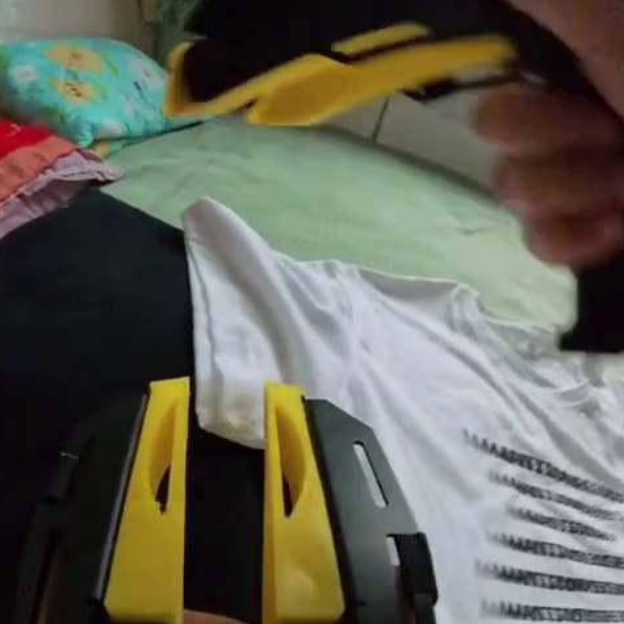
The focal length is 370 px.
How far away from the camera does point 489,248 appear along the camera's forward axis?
91.9cm

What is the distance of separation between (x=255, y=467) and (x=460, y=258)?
0.67m

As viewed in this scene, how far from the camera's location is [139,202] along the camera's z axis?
580 millimetres

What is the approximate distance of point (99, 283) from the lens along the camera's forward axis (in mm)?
259

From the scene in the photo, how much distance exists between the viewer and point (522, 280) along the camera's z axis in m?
0.83

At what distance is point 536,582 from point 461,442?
159mm

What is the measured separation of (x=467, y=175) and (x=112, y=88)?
4.738ft

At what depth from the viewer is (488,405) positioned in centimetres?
40.1

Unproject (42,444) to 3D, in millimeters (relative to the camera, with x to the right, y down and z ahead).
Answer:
(-150, 69, 160)

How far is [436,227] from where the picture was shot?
2.847 ft

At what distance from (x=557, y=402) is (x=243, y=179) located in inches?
27.17

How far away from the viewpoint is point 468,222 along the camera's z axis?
3.419 ft

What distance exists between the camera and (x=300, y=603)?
0.178 ft

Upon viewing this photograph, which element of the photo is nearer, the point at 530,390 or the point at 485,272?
the point at 530,390

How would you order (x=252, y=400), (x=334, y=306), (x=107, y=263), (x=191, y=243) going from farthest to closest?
(x=334, y=306), (x=191, y=243), (x=107, y=263), (x=252, y=400)

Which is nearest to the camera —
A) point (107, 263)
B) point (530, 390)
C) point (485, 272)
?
point (107, 263)

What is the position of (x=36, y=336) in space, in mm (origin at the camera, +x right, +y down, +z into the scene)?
(-179, 8, 199)

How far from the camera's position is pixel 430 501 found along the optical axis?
28.4cm

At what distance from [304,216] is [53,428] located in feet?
1.89

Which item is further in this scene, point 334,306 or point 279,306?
point 334,306

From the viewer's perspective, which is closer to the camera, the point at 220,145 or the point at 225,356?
the point at 225,356

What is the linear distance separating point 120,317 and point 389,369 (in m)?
0.26

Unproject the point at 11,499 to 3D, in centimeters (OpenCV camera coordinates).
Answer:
(-15.7, 9.2, 13.3)
